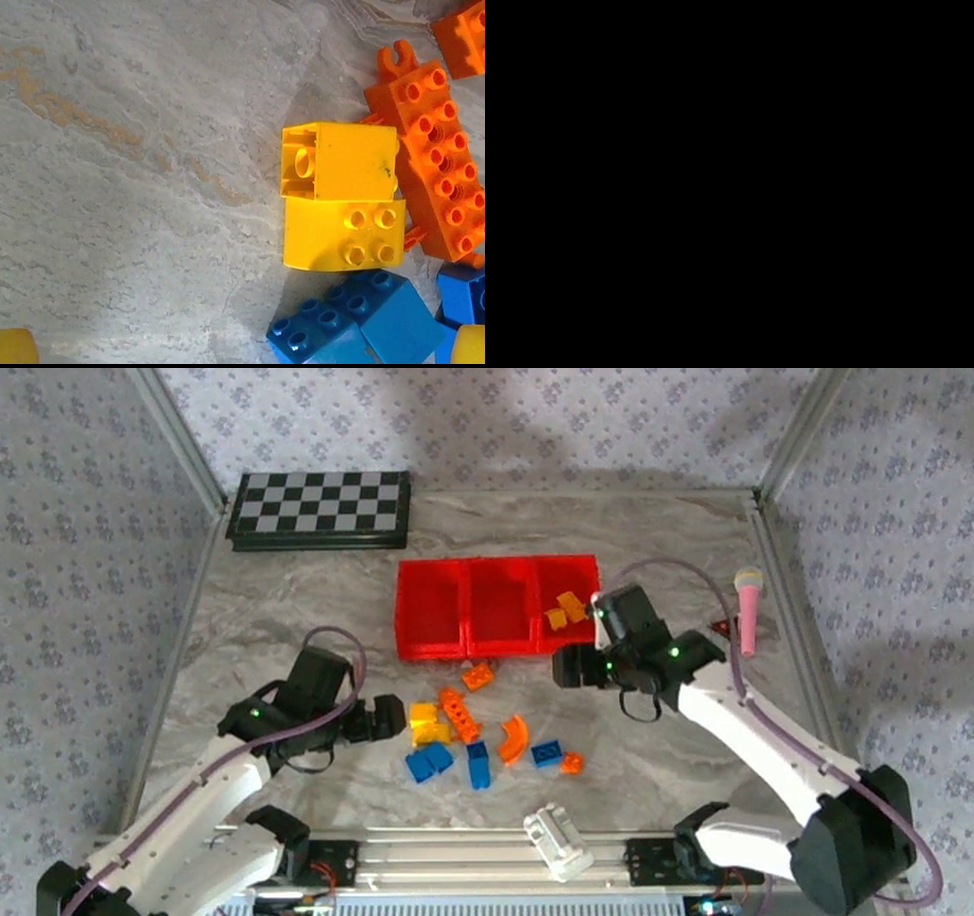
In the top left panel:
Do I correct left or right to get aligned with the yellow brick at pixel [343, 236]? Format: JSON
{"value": "right"}

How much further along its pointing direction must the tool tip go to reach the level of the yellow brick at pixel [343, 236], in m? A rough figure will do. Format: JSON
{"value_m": 0.09}

